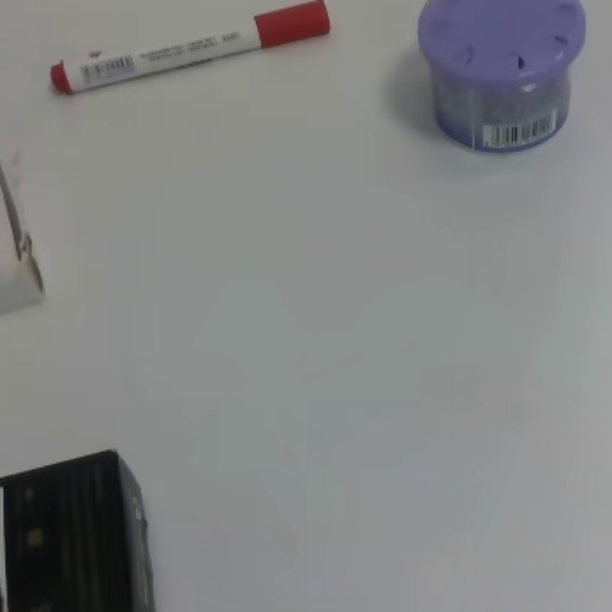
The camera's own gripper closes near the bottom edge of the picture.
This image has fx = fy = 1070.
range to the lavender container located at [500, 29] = 48.0 cm.
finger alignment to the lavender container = 4.3 cm right / 1.0 cm up.
